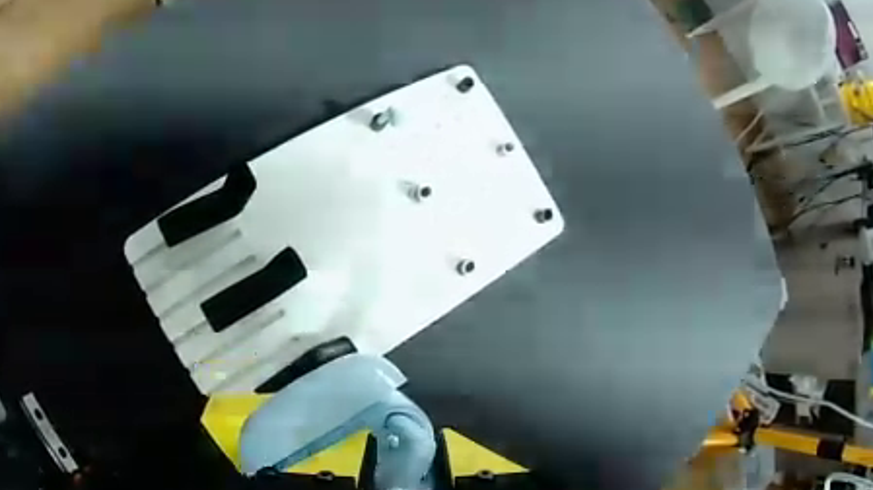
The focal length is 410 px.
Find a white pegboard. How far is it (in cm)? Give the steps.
Location: (407, 214)
Opposite edges: (287, 141), (402, 342)
Apparent span = √((402 - 287)² + (342 - 141)²) = 232 px
Real span ≈ 16.1 cm
Depth = focal length × real span / apparent span = 410 × 16.1 / 232 = 28.5 cm
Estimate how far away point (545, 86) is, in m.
0.34
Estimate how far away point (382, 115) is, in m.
0.26
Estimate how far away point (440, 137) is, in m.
0.29
